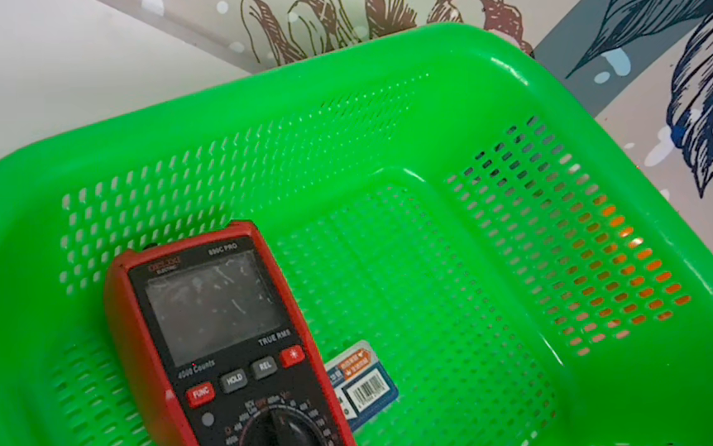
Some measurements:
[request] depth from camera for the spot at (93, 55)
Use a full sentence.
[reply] The image puts the spot at (93, 55) at a depth of 33.9 cm.
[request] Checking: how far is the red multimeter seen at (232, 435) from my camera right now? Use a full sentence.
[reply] The image puts the red multimeter seen at (232, 435) at a depth of 21.8 cm.
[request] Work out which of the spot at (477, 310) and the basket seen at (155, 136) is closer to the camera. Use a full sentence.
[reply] Comparing the spot at (477, 310) with the basket seen at (155, 136), the nearer to the camera is the basket seen at (155, 136).
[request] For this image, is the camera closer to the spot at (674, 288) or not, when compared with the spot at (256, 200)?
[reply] No
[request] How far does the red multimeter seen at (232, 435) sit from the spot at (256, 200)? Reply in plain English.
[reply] Straight-line distance, the spot at (256, 200) to the red multimeter seen at (232, 435): 13.2 cm.
